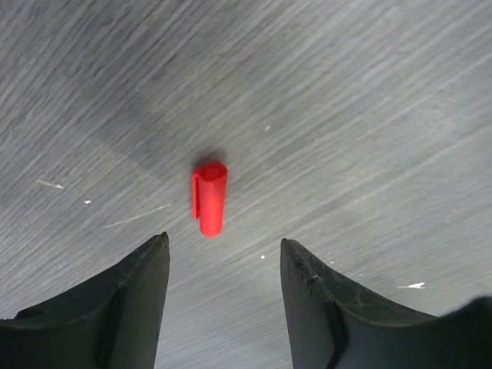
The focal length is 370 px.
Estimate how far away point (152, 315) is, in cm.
11.0
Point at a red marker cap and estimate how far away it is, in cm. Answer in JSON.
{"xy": [210, 173], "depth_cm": 15.2}
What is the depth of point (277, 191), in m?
0.174
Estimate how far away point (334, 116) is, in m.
0.143
